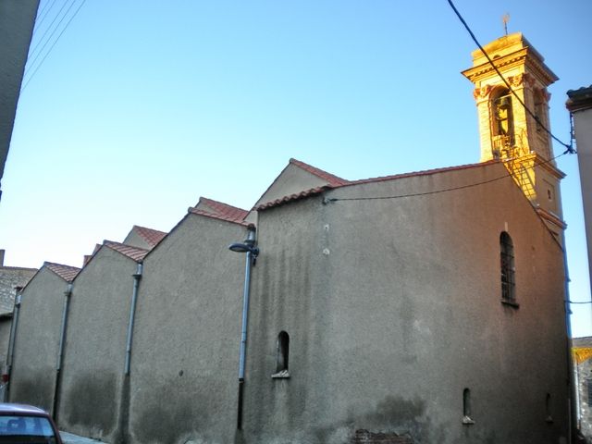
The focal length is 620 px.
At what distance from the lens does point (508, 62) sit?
72.2 ft

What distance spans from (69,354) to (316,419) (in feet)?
36.6

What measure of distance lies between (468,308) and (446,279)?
1054mm

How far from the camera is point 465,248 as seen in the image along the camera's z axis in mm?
14336

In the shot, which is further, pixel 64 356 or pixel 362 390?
pixel 64 356

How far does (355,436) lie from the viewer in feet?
34.7

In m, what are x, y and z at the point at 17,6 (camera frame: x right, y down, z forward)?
(-2.53, -1.95, 5.59)

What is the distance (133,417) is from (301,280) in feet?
22.1

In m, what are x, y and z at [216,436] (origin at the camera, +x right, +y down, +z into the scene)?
(-1.58, 4.26, 12.28)

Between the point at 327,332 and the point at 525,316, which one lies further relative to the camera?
the point at 525,316

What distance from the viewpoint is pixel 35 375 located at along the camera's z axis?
803 inches

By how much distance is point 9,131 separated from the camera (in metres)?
5.34

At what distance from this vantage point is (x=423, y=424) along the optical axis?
38.9 ft

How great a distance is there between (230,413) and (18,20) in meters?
8.68

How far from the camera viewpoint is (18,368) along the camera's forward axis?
2161cm

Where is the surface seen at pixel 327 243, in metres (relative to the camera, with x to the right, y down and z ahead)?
(0.59, 0.40, 11.34)

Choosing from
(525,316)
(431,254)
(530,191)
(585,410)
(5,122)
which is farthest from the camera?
(585,410)

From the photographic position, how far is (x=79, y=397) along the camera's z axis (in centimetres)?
1773

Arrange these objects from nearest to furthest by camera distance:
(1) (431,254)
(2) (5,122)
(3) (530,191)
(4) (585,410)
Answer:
(2) (5,122), (1) (431,254), (3) (530,191), (4) (585,410)

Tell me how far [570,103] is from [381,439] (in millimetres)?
6582

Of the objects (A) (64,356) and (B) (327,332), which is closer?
(B) (327,332)

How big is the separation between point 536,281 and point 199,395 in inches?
390

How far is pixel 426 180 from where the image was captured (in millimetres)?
13359
